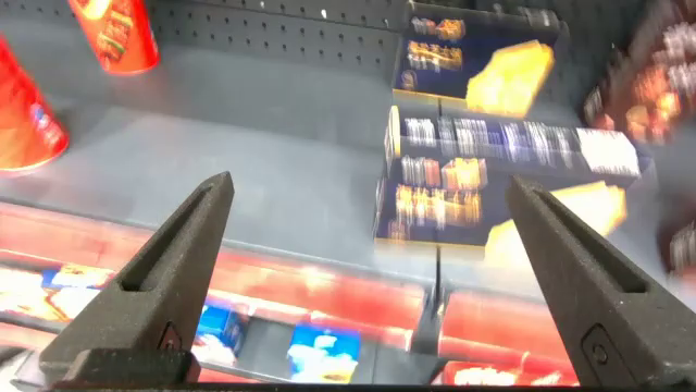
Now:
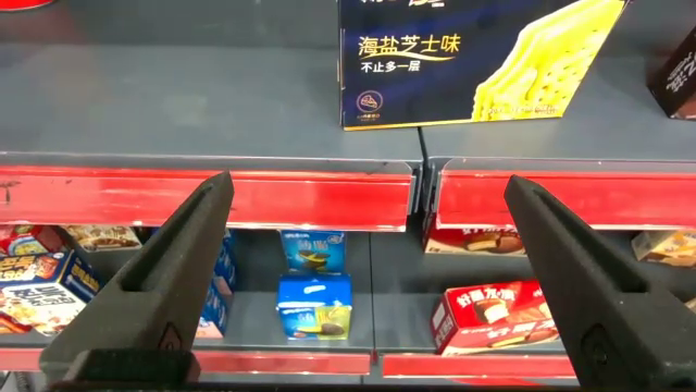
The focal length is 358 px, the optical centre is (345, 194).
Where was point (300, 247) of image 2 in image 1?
hidden
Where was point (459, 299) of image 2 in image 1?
[457, 372]
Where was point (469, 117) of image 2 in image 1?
[483, 244]
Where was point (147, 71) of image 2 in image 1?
[221, 151]
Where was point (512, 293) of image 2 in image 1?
[511, 378]
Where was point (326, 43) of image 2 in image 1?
[373, 144]
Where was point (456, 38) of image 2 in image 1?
[478, 195]
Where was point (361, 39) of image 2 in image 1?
[399, 186]
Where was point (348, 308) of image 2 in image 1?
[353, 363]
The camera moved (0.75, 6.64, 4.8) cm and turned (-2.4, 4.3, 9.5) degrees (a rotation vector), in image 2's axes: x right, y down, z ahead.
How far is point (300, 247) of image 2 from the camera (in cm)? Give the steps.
Match in image 1: hidden, so can't triangulate
Estimated depth ≈ 55.0 cm
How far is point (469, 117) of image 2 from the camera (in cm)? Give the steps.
Match in image 1: (483, 244)
Lens distortion: small
Corrected for the turn = (483, 244) rotated by (2.4, -4.3, -9.5) degrees = (458, 207)
Parallax in y = 207 - 117 = 90 px
Pixels from centre = 207 - 194 = 13 px
Depth = (focal length · move down - pixels from centre · move ahead) / parallax = (358 · 6.64 - 13 · 4.8) / 90 = (2377.12 - 62.4) / 90 = 2314.72 / 90 = 25.7 cm
